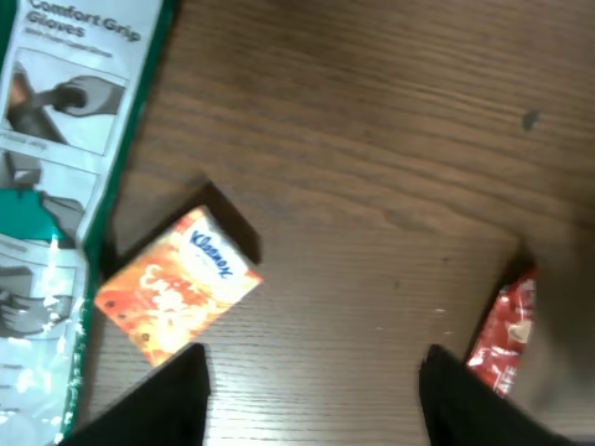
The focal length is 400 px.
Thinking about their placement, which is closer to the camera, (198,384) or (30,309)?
(198,384)

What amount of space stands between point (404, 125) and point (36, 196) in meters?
0.204

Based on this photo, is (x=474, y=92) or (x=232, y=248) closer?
(x=232, y=248)

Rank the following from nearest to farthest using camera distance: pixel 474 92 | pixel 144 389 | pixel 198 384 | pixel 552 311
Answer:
1. pixel 144 389
2. pixel 198 384
3. pixel 474 92
4. pixel 552 311

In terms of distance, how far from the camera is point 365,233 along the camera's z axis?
25.5 cm

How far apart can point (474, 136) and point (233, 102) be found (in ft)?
0.514

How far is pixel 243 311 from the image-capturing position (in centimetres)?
24.6

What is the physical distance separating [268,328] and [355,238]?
0.256ft

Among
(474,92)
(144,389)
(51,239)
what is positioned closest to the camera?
(144,389)

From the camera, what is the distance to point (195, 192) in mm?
233

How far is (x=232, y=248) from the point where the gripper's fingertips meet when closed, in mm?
122

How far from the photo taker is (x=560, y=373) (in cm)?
29.6

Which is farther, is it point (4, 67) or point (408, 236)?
point (408, 236)

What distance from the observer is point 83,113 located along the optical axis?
188mm

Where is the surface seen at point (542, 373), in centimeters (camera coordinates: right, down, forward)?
(18.3, 11.3, 29.2)

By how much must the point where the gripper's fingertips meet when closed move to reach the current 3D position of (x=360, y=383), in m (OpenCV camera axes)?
(0.039, 0.073, 0.171)

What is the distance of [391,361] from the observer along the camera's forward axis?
0.880 ft

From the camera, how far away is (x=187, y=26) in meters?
0.223

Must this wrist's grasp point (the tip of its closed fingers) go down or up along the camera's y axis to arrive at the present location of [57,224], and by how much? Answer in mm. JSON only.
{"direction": "up", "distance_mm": 33}

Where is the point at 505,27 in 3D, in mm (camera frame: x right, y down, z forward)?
(136, -128, 257)

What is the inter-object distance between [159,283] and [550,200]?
0.264 m

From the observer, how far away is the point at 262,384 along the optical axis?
0.831 ft

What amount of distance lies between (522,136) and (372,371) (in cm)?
18.9

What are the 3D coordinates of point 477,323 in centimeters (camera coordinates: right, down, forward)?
(12.7, 7.1, 27.7)

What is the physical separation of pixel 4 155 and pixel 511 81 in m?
0.294

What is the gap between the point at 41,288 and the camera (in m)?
0.190

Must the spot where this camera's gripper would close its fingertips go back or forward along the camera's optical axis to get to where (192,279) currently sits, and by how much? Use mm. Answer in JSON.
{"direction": "forward", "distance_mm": 112}
